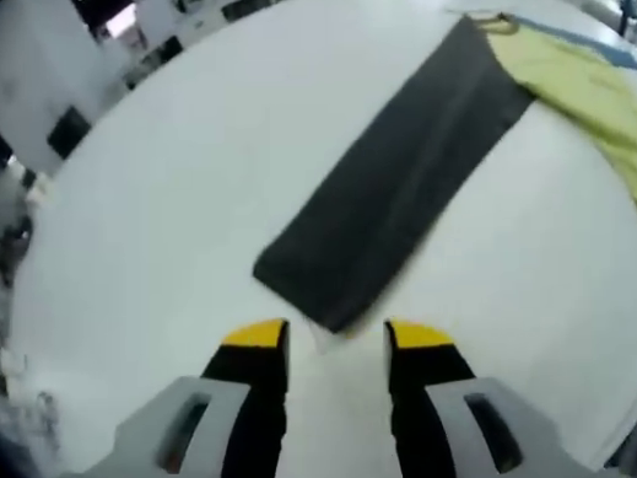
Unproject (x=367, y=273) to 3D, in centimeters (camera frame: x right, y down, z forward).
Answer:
(3.0, 2.1, 15.8)

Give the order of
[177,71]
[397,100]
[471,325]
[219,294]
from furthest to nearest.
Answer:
[177,71] > [397,100] > [219,294] > [471,325]

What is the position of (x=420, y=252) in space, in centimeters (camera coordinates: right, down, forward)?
(6.4, 0.9, 15.7)

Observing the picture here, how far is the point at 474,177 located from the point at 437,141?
0.137 feet

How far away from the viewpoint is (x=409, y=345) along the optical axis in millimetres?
80

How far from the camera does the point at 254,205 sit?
211 mm

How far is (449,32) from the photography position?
0.825ft

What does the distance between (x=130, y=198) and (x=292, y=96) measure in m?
0.255

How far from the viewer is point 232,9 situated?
72.68 inches

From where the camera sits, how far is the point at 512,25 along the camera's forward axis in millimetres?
240

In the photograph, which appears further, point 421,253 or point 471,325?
point 421,253

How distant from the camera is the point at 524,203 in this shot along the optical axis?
14.4cm

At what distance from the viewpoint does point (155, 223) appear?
244mm

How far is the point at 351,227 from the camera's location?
173 millimetres

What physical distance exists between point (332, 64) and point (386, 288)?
28.7cm

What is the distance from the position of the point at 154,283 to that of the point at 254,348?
0.591ft

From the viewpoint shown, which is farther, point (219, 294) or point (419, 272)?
point (219, 294)

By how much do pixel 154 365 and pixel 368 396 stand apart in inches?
6.96

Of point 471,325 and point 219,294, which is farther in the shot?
point 219,294

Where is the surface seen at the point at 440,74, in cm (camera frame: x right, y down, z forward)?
(13.0, -17.5, 21.8)

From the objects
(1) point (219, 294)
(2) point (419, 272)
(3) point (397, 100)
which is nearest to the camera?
(2) point (419, 272)

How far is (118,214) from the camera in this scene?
0.282 m
